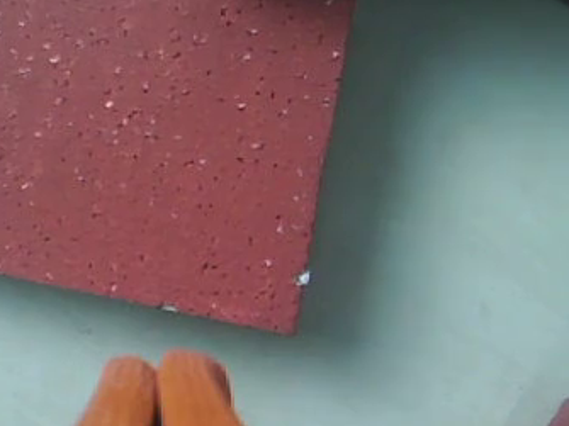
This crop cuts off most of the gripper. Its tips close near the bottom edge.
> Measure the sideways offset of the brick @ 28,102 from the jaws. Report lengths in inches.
Left by 1.7 inches.
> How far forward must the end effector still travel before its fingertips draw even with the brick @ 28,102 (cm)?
About 16.8 centimeters.
